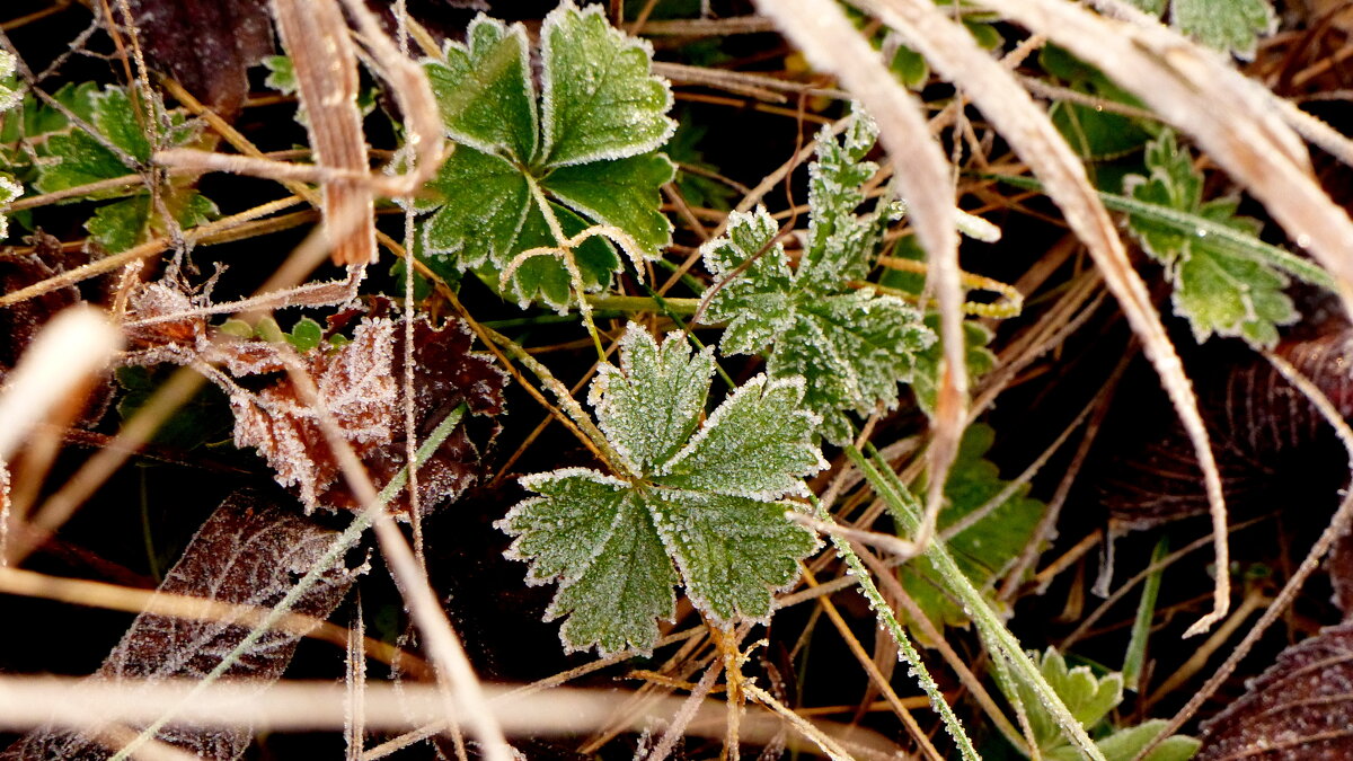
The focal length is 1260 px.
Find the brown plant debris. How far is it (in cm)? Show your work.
Position in the image: (339, 391)
Edge pixels: (129, 332), (494, 435)
Size in pixels = √((494 − 129)² + (435 − 332)²) = 379 px
True size ≈ 4.0 cm
Depth = focal length × true size / size in pixels = 1260 × 4.0 / 379 = 13.3 cm
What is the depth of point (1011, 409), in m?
0.185
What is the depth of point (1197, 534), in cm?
18.2
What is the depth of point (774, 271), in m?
0.142
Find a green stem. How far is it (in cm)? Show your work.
Position in the image: (1203, 229)
Edge pixels: (981, 175), (1333, 277)
Size in pixels = √((1333 − 981)² + (277 − 175)²) = 366 px
True size ≈ 4.4 cm
Depth = focal length × true size / size in pixels = 1260 × 4.4 / 366 = 15.1 cm
